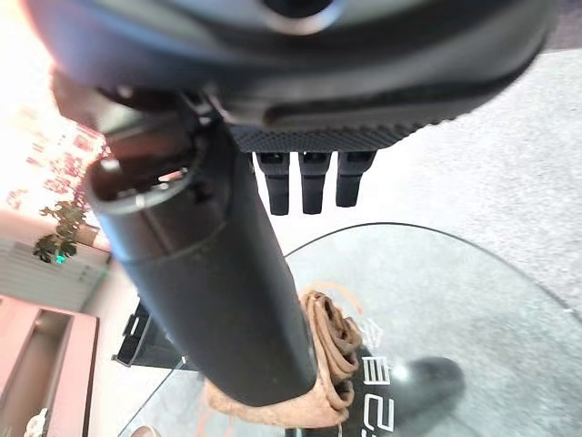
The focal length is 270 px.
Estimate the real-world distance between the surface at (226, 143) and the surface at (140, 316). about 1099 mm
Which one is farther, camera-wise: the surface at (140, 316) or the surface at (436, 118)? the surface at (140, 316)
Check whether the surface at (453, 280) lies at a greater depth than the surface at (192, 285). yes
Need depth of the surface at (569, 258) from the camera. about 478 mm
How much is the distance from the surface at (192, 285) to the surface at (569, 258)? about 661 mm
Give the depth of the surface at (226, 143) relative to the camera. about 63 mm
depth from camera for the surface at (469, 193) about 657 mm
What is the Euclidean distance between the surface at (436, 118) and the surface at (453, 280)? about 206 mm
